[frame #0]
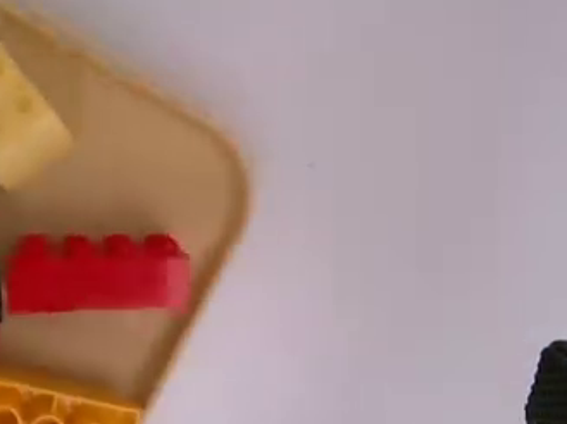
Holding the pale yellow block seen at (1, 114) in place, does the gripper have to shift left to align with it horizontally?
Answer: Yes
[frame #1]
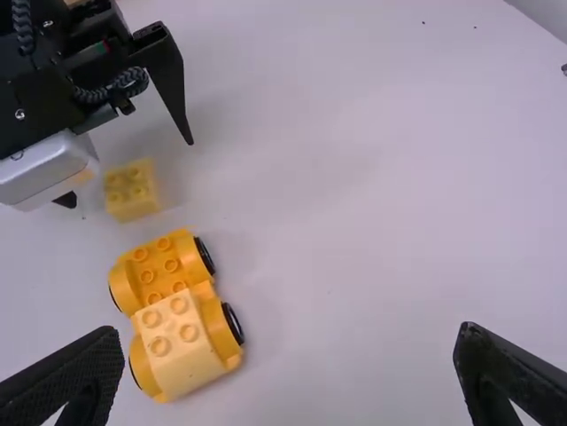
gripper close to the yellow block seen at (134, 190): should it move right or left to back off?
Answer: Right
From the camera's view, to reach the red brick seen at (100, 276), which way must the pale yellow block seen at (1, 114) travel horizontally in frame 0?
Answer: Right
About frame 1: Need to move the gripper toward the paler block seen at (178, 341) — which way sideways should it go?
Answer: Left
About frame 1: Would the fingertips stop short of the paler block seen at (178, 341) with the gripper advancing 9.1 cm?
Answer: No
